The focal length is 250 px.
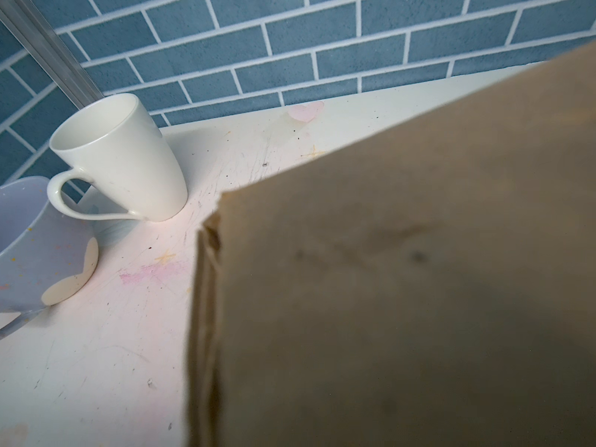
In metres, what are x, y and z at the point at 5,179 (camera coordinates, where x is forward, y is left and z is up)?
(0.341, 0.380, 0.053)

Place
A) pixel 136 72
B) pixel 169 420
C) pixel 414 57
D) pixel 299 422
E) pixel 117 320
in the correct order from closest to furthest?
1. pixel 299 422
2. pixel 169 420
3. pixel 117 320
4. pixel 414 57
5. pixel 136 72

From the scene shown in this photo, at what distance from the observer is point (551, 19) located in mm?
321

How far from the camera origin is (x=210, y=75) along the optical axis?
0.415 metres

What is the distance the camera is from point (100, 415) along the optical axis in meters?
0.179

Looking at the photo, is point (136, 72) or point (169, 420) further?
point (136, 72)

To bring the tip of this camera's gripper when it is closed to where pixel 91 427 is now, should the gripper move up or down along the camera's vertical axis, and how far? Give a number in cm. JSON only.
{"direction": "down", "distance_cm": 8.1}

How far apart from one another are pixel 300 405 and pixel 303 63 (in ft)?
1.363

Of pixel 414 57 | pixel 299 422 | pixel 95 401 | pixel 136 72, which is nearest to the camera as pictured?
pixel 299 422

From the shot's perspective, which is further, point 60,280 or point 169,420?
point 60,280

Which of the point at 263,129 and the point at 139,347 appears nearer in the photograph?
the point at 139,347

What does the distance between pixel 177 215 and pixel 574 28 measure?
1.735ft

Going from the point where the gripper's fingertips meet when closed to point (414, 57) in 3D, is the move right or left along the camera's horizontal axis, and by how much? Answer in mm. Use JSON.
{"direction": "right", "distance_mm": 162}

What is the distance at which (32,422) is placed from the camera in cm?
18.8

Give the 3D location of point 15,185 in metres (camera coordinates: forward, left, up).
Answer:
(0.256, 0.277, 0.035)

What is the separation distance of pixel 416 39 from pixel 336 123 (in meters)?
0.152

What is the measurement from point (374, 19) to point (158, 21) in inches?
11.46

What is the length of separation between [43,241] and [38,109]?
296 mm

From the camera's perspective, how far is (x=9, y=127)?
1.159 feet

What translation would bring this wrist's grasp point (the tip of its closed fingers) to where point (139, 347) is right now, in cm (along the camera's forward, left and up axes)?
(11.6, 13.4, -3.9)

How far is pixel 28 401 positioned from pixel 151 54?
1.389 feet

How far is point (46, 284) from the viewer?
0.721 ft

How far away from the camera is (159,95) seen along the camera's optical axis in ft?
1.469

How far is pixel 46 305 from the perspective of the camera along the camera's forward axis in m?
0.232

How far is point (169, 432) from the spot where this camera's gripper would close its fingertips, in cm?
13.7

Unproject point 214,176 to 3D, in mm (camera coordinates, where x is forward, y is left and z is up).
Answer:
(328, 107, 55)

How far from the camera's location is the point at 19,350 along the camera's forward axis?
0.758 feet
